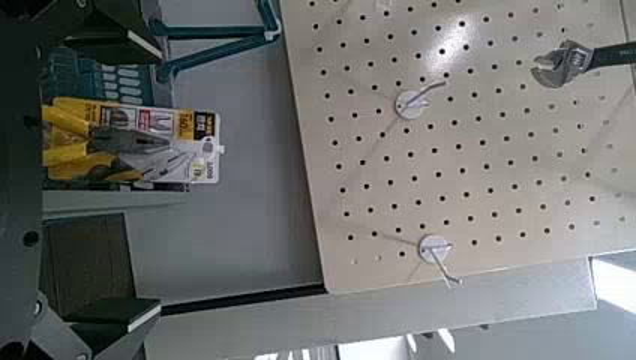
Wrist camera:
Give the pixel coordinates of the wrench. <585, 60>
